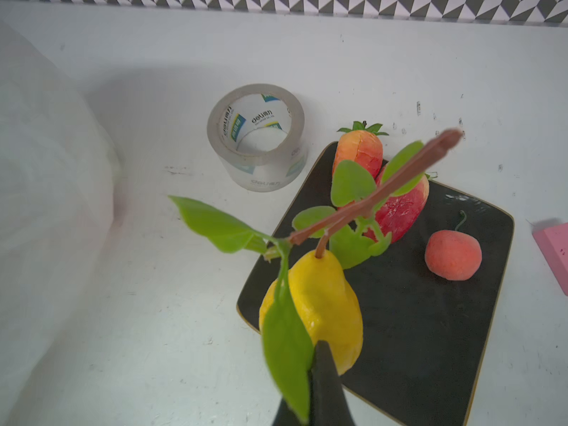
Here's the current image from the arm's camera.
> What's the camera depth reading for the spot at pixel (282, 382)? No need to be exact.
0.07 meters.
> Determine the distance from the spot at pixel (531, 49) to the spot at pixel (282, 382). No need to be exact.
0.51 meters.
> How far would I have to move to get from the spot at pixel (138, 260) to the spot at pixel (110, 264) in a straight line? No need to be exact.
0.03 meters.
